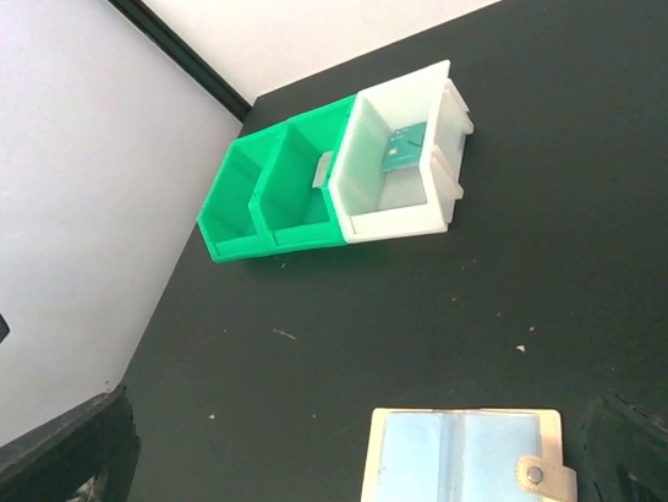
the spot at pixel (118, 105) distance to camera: 81.0 cm.
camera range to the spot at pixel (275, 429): 49.1 cm.
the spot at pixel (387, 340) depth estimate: 46.0 cm.
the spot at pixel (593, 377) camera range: 33.2 cm.
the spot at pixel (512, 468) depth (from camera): 33.2 cm.
